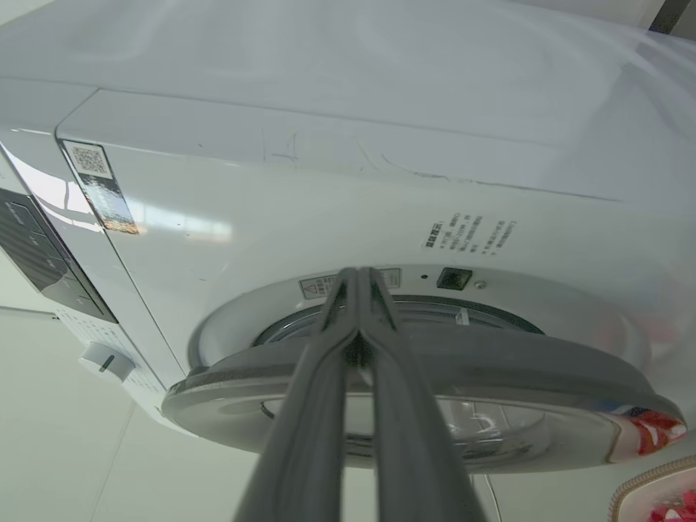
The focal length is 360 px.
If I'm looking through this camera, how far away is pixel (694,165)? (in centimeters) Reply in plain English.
From the lens, pixel (694,165) is about 23.1 cm away.
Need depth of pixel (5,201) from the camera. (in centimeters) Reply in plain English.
In this image, the depth of pixel (5,201) is roughly 21.4 cm.
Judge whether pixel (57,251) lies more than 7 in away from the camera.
yes
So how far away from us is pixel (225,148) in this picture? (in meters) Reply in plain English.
Pixel (225,148) sits 0.177 m from the camera.
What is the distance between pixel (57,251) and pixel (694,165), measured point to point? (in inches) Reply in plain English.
Pixel (694,165) lies at a distance from pixel (57,251) of about 17.6 in.
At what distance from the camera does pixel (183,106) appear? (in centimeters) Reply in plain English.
The depth of pixel (183,106) is 19.3 cm.
